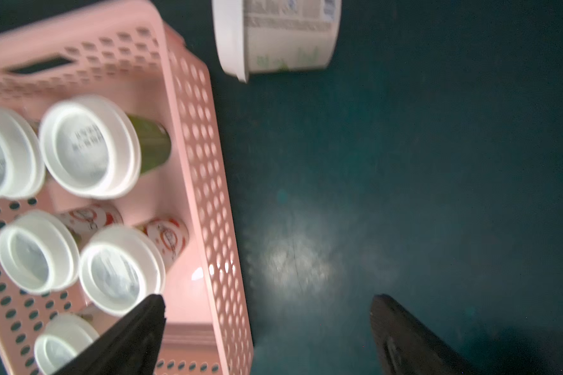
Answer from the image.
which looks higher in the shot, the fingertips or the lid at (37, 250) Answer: In the shot, the lid at (37, 250) appears higher than the fingertips.
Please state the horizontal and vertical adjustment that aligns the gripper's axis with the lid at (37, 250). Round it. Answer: Move 21 centimeters to the left and 5 centimeters down.
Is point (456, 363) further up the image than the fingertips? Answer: No.
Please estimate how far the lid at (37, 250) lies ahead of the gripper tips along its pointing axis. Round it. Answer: Close to 9 centimeters.
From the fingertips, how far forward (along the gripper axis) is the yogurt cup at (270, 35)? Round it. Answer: Around 11 centimeters forward.
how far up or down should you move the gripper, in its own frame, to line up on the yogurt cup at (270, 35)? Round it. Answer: It's 11 centimeters up in the gripper's frame.
